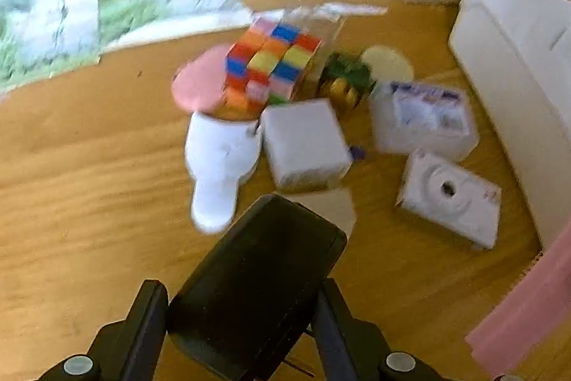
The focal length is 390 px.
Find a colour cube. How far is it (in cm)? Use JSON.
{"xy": [268, 62], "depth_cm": 26.8}
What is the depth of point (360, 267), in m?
0.264
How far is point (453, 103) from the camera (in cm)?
28.8
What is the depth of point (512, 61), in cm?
26.7
